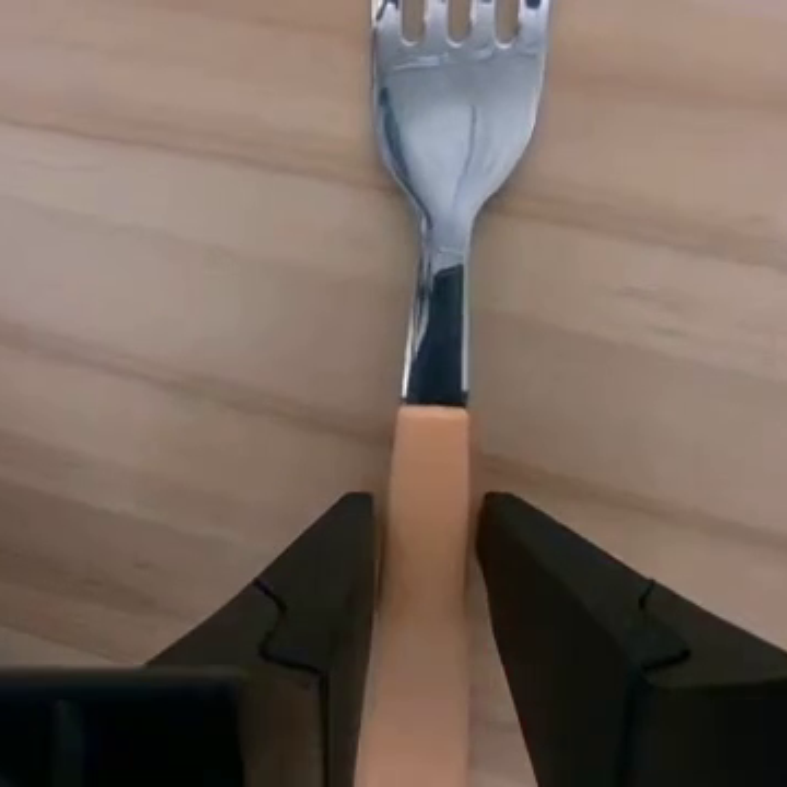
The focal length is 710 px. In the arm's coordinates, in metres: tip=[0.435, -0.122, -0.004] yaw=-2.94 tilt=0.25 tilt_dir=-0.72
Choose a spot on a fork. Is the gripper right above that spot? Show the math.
Fork: at (457, 88)
Spot straight below the gripper: (444, 521)
Error right in the image: about 0.000 m
Error up in the image: about 0.061 m
Image right, in the arm's axes = (cos(yaw), sin(yaw)) = (cos(-2.94), sin(-2.94)) = (-0.980, -0.200)
Image up, in the arm's axes = (-sin(yaw), cos(yaw)) = (0.200, -0.980)
Move = error right * image right + error up * image up = 0.000 * (-0.980, -0.200) + 0.061 * (0.200, -0.980) = (0.012, -0.060) m
Goal = tip + move = (0.435, -0.122) + (0.012, -0.060) = (0.447, -0.182) m
Length of the move = sqrt(0.012^2 + (-0.060)^2) = 0.061 m
Lined up (within 0.02 m)? 0.061 >= 0.02, so no
